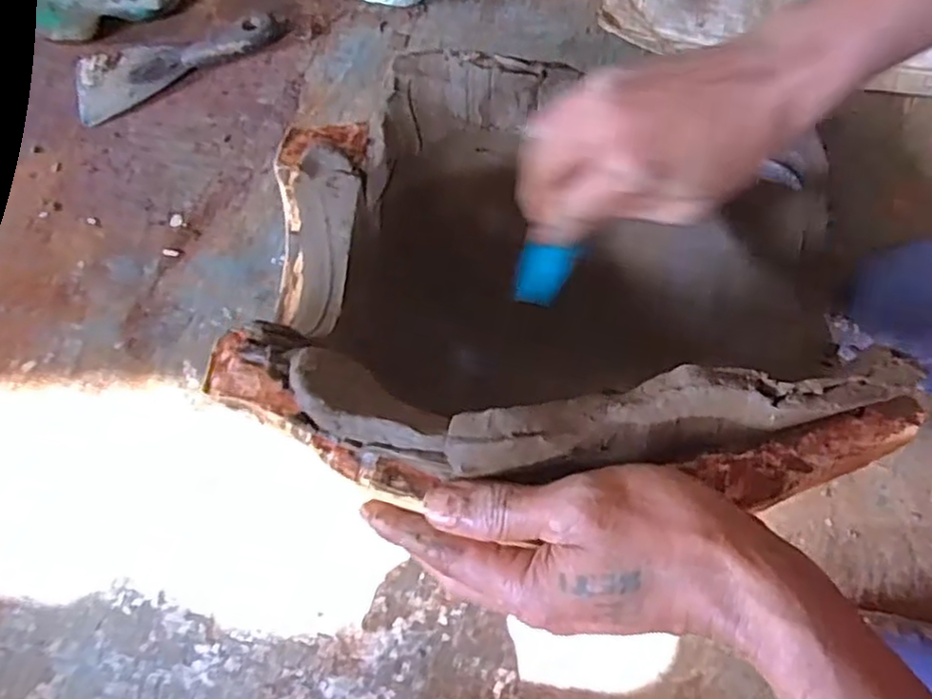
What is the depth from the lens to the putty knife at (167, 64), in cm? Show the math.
Edge pixels: (78, 114), (283, 20)
True size parallel to the image plane ~ 20.1 cm
Apparent size = sqrt((283 - 78)**2 + (114 - 20)**2) = 226 px
Focal length ~ 670 px
Depth = focal length * true size / apparent size = 670 * 20.1 / 226 = 59.6 cm
